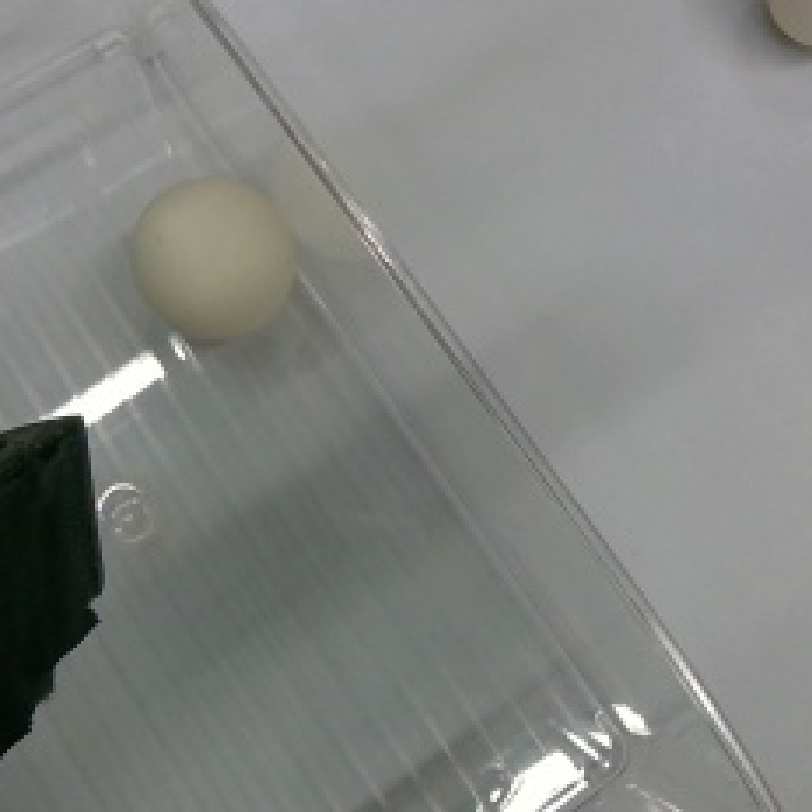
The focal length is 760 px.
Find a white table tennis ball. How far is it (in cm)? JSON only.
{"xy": [215, 246], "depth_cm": 19.5}
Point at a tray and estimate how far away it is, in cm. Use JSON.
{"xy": [376, 663], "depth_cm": 19.9}
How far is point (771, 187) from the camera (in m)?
0.227
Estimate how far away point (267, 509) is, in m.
0.205
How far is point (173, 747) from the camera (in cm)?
19.4
